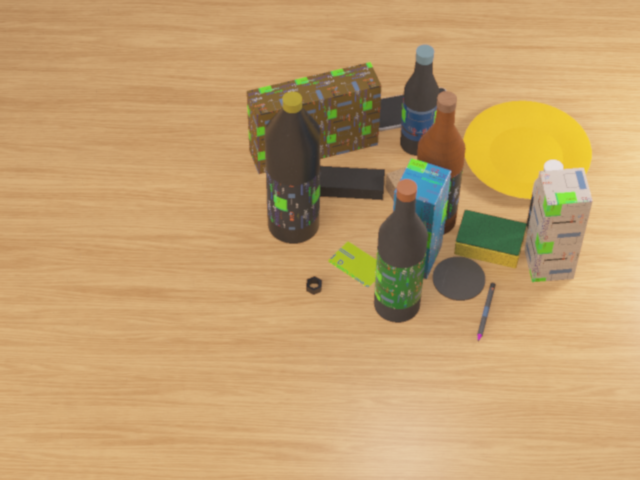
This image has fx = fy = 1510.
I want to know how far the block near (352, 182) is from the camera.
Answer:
Roughly 256 centimetres.
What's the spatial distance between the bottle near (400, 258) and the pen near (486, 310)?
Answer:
Roughly 22 centimetres.
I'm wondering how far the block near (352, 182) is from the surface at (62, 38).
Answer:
Roughly 65 centimetres.
